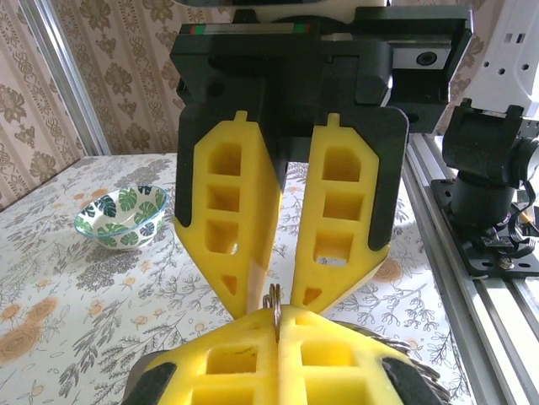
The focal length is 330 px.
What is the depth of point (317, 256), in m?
0.105
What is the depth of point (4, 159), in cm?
61.2
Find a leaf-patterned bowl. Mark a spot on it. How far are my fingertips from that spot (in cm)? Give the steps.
Where the fingertips would meet: at (278, 323), depth ~ 9.4 cm
Leaf-patterned bowl: at (124, 218), depth ~ 48.8 cm
Forward = object depth - fingertip depth = 48.8 - 9.4 = 39.4 cm
Right of the fingertips ~ -22.3 cm
Down from the fingertips ~ -1.1 cm
Total distance = sqrt(forward**2 + right**2 + down**2) = sqrt(39.4**2 + (-22.3)**2 + (-1.1)**2) = 45.3 cm
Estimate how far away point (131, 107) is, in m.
0.759
